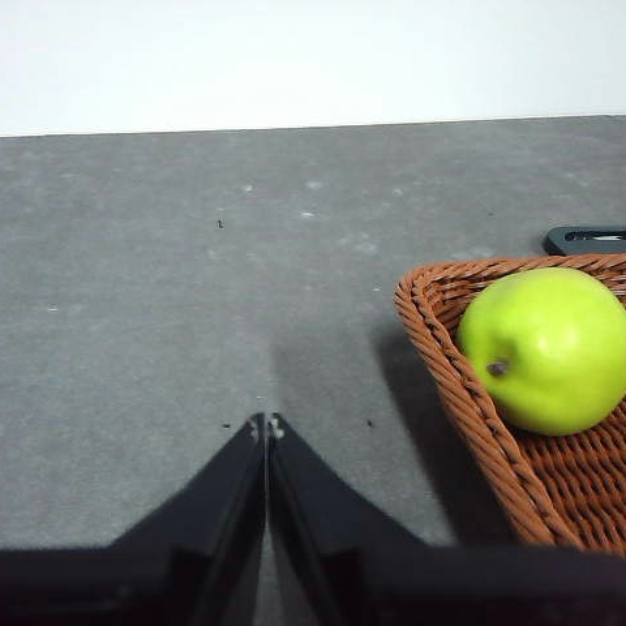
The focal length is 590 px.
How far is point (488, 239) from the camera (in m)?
0.480
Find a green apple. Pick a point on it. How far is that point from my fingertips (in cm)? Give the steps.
Where the fingertips would meet: pixel (266, 433), depth ≈ 13.3 cm
Green apple: pixel (545, 335), depth ≈ 23.6 cm
Ahead = object depth - fingertip depth = 23.6 - 13.3 = 10.3 cm
Right of the fingertips ≈ 11.1 cm
Down from the fingertips ≈ -1.8 cm
Distance = sqrt(ahead^2 + right^2 + down^2) = sqrt(10.3^2 + 11.1^2 + (-1.8)^2) = 15.2 cm
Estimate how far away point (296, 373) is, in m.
0.335
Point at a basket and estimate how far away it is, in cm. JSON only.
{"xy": [591, 489], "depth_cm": 24.7}
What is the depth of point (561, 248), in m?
0.449
